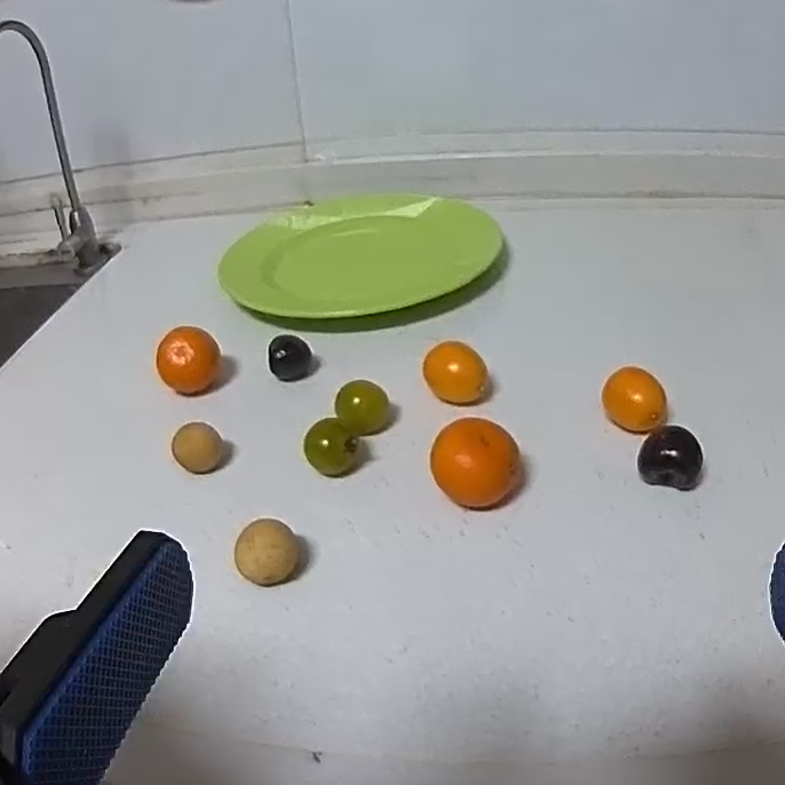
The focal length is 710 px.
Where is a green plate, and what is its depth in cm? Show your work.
Position in the image: (359, 254)
Edge pixels: (219, 274), (503, 238)
Span in the image = √((503 − 219)² + (274 − 238)²) = 286 px
Actual span ≈ 21.7 cm
Depth = focal length × actual span ÷ span in the image = 710 × 21.7 ÷ 286 = 53.9 cm
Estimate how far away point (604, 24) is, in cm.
58.9
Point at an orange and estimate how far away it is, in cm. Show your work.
Position in the image: (474, 460)
Edge pixels: (446, 427), (505, 497)
Span in the image = √((505 − 446)² + (497 − 427)²) = 92 px
Actual span ≈ 4.1 cm
Depth = focal length × actual span ÷ span in the image = 710 × 4.1 ÷ 92 = 31.6 cm
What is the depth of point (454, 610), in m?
0.264
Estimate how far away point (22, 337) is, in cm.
48.8
